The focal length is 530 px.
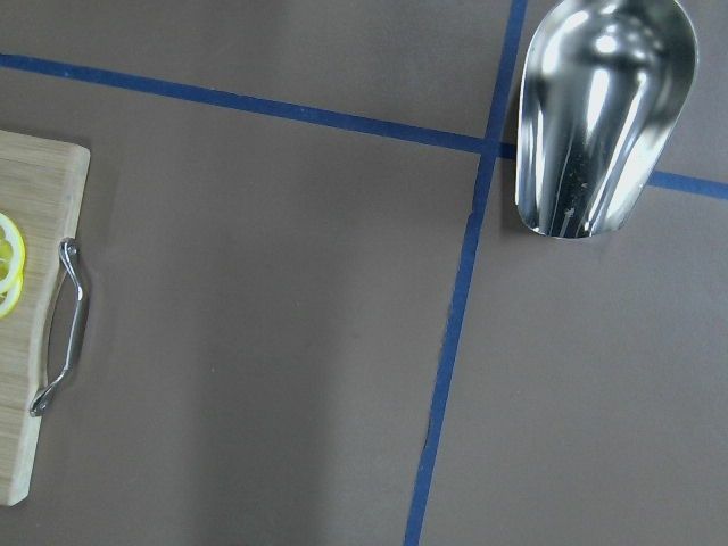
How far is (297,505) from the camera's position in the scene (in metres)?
0.354

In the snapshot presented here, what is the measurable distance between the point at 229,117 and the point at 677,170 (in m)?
0.298

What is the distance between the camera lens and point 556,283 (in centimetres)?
34.7

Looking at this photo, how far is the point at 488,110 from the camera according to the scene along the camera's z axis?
34.7 centimetres

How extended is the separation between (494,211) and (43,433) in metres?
0.340

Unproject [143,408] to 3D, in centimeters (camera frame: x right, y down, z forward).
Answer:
(-15.0, 9.3, 35.6)

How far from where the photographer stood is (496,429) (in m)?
0.349

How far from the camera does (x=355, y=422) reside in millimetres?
352

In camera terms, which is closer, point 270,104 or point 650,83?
point 650,83

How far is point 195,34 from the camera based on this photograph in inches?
13.88

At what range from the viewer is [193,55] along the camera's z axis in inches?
13.88

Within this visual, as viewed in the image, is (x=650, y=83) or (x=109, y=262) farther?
(x=109, y=262)

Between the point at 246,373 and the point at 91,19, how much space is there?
0.857 ft

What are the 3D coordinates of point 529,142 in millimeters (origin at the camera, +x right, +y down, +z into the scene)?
(102, -80, 328)

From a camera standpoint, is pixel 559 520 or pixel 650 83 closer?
pixel 650 83

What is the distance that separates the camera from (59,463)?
14.08 inches

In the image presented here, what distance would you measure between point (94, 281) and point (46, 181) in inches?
2.80

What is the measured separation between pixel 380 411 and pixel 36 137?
0.976ft

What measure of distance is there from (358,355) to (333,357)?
0.017 meters

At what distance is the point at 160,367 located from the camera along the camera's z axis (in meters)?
0.355

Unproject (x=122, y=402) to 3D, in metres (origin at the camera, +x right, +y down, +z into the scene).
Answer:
(-0.165, 0.089, 0.356)
